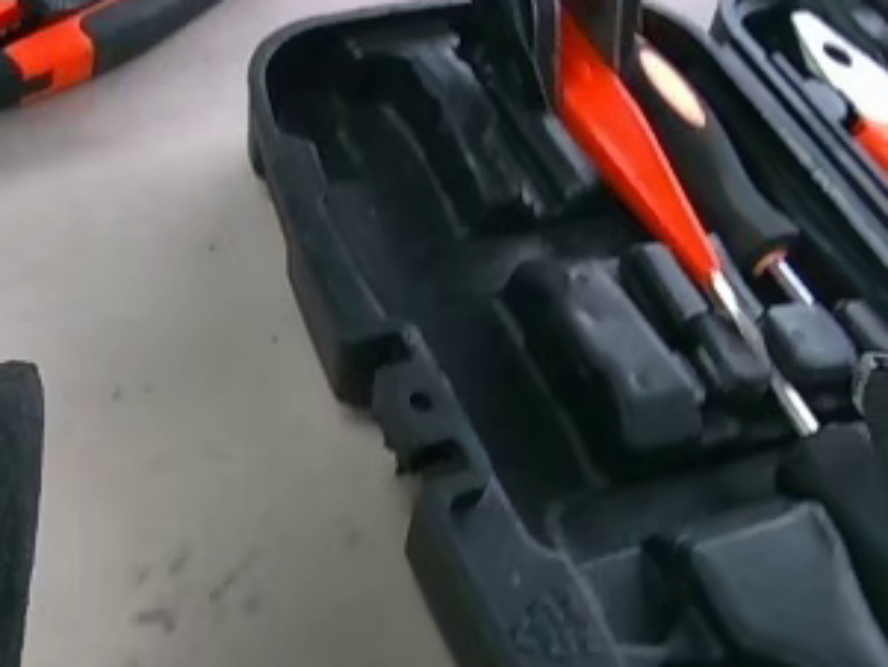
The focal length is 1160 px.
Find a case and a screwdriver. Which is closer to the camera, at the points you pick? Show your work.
Case: at (659, 576), depth ≈ 23.0 cm
Screwdriver: at (600, 110), depth ≈ 29.0 cm
Comparison: 23.0 < 29.0
Answer: case
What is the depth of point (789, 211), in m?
0.302
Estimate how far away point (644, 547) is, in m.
0.236
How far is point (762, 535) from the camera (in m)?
0.231
